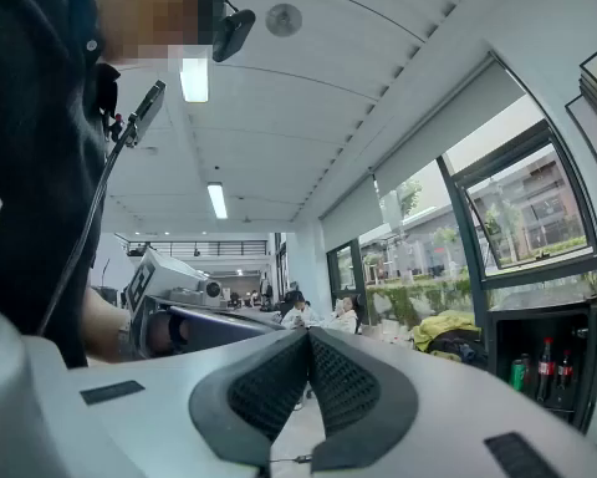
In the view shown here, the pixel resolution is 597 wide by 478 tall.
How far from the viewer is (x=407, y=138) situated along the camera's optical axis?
1.630 metres

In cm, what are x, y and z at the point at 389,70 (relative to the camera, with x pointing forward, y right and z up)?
(123.7, 80.9, 152.6)

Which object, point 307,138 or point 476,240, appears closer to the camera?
point 476,240

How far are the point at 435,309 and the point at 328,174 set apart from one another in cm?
229.9

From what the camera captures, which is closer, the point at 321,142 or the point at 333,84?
the point at 333,84

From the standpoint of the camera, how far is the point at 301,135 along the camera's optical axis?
2054mm

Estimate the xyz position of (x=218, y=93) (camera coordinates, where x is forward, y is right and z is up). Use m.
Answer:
(1.409, -0.754, 1.327)

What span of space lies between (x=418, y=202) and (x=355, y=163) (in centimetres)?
92.6

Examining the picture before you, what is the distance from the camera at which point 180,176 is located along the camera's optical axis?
2457 mm

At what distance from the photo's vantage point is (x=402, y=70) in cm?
120.1

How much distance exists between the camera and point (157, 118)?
1496 millimetres

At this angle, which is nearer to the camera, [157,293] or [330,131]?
[157,293]

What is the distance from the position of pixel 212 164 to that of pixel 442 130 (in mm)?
2708

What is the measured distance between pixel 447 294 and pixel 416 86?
1.876 meters

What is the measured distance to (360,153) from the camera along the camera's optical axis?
202.9 cm

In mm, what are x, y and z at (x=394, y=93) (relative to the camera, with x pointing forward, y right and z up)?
(1364, 887, 1357)

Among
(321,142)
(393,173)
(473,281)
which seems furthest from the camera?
(321,142)

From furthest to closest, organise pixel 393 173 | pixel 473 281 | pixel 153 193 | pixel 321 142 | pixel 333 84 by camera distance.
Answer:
pixel 153 193, pixel 321 142, pixel 393 173, pixel 333 84, pixel 473 281

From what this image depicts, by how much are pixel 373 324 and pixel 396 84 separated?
286.8 centimetres

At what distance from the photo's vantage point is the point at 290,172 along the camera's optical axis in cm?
277.8

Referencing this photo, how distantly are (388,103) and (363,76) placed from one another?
360mm

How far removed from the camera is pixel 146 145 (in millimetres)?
1787

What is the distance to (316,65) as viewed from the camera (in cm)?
123.4
